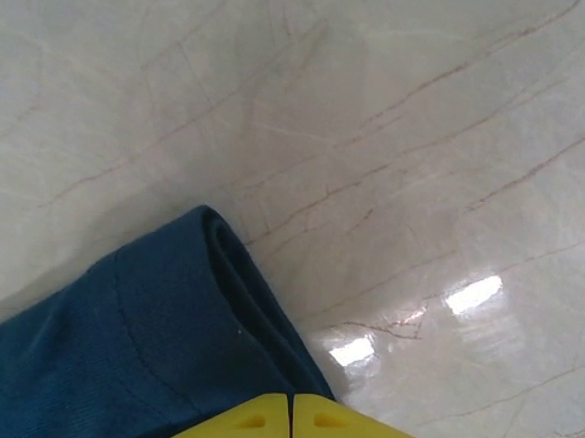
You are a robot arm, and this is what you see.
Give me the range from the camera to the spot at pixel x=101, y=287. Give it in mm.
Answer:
96 millimeters
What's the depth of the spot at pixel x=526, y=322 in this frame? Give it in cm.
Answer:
11.1 centimeters
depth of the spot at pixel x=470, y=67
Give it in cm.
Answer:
9.7 centimeters
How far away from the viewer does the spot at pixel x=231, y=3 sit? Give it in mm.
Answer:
93 millimeters
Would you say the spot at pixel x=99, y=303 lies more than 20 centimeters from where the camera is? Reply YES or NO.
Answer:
NO
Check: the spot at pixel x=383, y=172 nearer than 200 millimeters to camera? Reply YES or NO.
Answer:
YES
